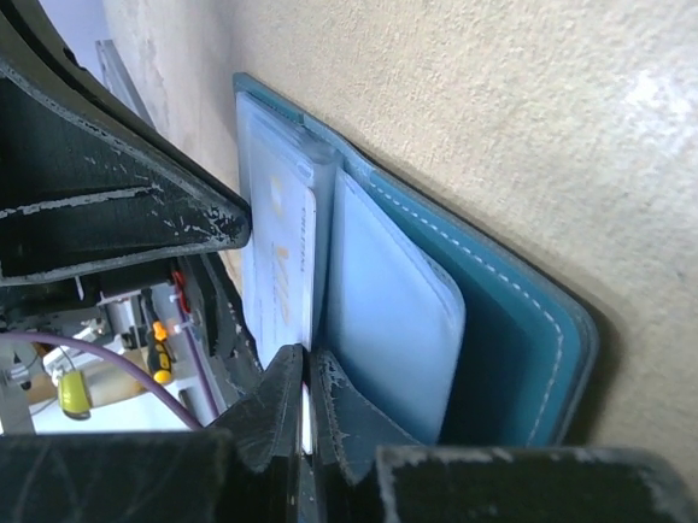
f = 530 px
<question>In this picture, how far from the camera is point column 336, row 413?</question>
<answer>9.2 centimetres</answer>
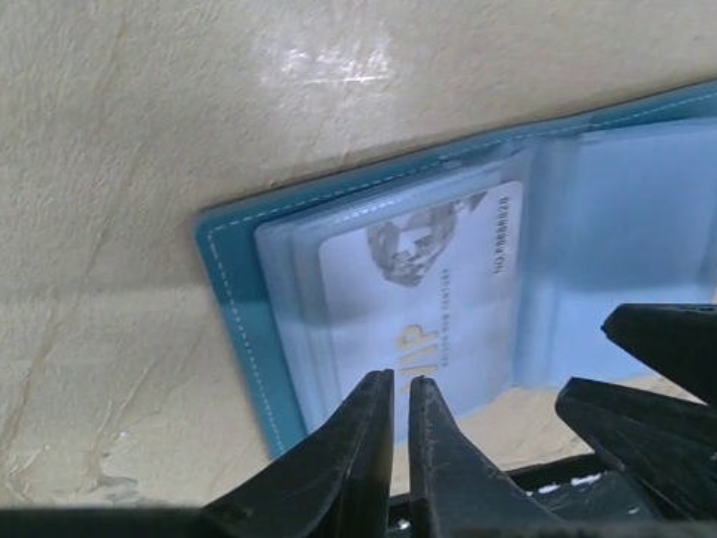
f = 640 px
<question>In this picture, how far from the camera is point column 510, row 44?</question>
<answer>14.4 centimetres</answer>
